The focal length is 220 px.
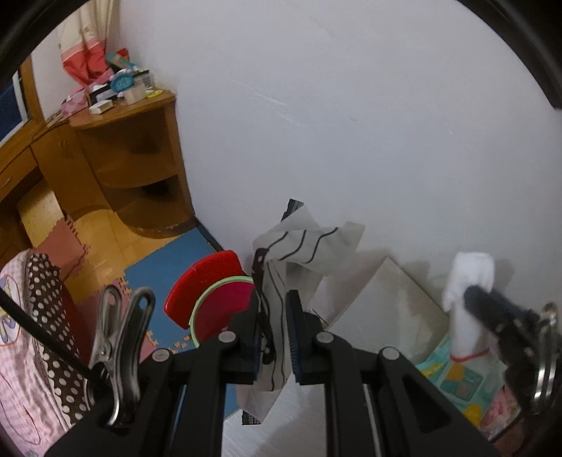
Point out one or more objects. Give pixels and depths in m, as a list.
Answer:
- translucent black-striped plastic bag (281,309): 0.097 m
- thin striped plastic bag (302,246): 0.101 m

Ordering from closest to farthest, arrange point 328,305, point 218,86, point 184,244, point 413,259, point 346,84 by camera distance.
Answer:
point 346,84 → point 413,259 → point 218,86 → point 328,305 → point 184,244

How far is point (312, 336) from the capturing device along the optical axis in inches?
3.14

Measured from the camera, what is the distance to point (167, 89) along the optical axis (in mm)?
610

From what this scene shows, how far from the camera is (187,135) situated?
2.268 feet

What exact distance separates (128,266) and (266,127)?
113.8 cm

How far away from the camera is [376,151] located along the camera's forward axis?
0.870 ft

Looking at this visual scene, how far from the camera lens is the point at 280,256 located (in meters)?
0.10

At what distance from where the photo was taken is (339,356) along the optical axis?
6.6cm

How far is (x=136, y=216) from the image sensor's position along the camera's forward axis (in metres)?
1.12

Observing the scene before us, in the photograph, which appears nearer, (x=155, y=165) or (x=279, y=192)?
(x=279, y=192)

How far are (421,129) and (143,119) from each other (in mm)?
1010

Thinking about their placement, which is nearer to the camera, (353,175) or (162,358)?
(162,358)

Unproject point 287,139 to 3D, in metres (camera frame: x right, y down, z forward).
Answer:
(0.025, -0.193, 0.378)

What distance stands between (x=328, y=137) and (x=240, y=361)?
33.6 centimetres

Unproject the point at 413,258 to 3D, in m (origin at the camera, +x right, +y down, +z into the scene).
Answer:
(0.236, 0.032, 0.307)

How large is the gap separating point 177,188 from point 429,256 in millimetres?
1108

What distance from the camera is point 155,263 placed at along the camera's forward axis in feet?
3.56
